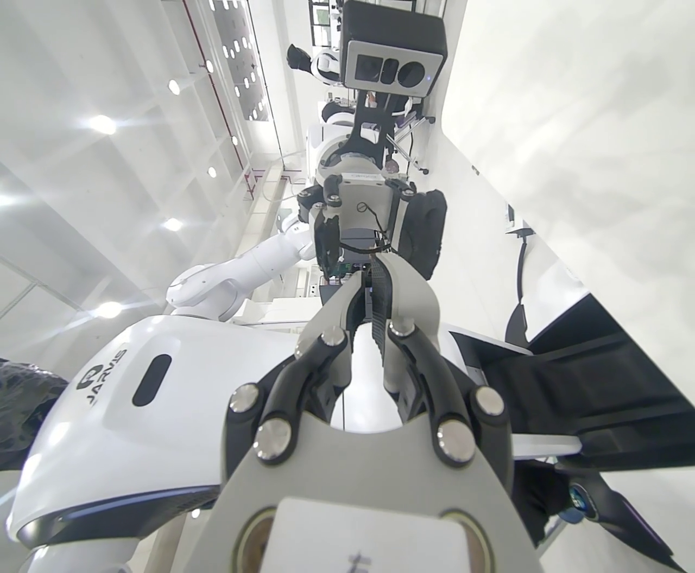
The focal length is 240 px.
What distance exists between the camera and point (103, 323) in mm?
3996

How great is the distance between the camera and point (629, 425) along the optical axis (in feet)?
1.555

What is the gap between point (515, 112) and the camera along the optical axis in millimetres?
344

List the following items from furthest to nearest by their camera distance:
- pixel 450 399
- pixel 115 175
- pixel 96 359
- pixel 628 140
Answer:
1. pixel 115 175
2. pixel 96 359
3. pixel 628 140
4. pixel 450 399

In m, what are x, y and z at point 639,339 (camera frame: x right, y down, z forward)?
(0.232, 0.061, 0.207)

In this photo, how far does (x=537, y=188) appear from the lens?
1.013ft

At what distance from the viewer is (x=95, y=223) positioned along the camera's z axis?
12.164ft

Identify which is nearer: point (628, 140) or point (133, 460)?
point (628, 140)

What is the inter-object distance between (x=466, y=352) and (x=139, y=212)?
5788 mm

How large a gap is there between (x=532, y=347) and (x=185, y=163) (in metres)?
6.538

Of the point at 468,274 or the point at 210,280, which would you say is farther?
the point at 468,274

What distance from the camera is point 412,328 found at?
0.286 ft

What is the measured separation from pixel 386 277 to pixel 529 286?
54.17 inches

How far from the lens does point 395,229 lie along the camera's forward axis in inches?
7.95

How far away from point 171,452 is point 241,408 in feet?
1.199

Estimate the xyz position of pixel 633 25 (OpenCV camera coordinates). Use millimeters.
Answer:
(224, -205, 200)

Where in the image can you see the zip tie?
(361,248)

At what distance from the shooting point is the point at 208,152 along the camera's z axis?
18.520ft
